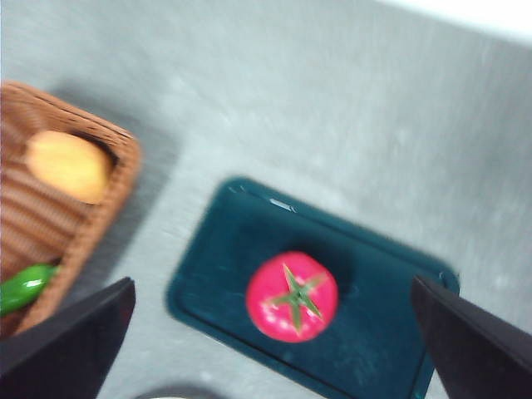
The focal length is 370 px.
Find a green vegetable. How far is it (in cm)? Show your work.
Location: (21, 290)
Endpoints: (18, 273), (33, 299)
Apparent size = √((33 − 18)² + (299 − 273)²) = 30 px
Actual size ≈ 2.9 cm
Distance = focal length × actual size / apparent size = 370 × 2.9 / 30 = 35.8 cm
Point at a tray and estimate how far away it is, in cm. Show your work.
Location: (368, 357)
Endpoints: (282, 373), (347, 223)
Apparent size = √((347 − 282)² + (373 − 223)²) = 163 px
Actual size ≈ 16.1 cm
Distance = focal length × actual size / apparent size = 370 × 16.1 / 163 = 36.5 cm
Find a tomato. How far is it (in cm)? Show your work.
Location: (293, 291)
Endpoints: (265, 333), (319, 263)
Apparent size = √((319 − 265)² + (333 − 263)²) = 88 px
Actual size ≈ 7.5 cm
Distance = focal length × actual size / apparent size = 370 × 7.5 / 88 = 31.5 cm
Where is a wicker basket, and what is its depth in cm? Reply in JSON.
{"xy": [51, 228], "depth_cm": 40.5}
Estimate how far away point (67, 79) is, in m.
0.460
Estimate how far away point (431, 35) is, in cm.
44.8
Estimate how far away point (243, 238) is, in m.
0.397
